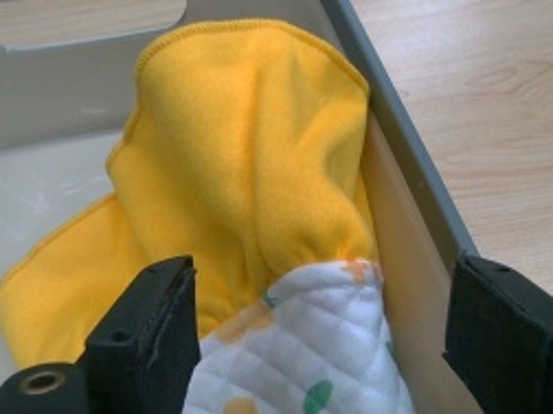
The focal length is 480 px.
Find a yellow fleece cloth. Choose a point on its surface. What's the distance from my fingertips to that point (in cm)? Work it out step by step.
Where the fingertips would meet: at (315, 294), depth ≈ 11.4 cm
Yellow fleece cloth: at (233, 158), depth ≈ 12.6 cm
Forward = object depth - fingertip depth = 12.6 - 11.4 = 1.2 cm
Right of the fingertips ≈ -2.0 cm
Down from the fingertips ≈ -3.5 cm
Straight-line distance = sqrt(forward^2 + right^2 + down^2) = sqrt(1.2^2 + (-2.0)^2 + (-3.5)^2) = 4.2 cm
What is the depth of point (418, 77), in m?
0.282
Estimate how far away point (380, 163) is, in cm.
15.8
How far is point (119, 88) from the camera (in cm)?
23.3
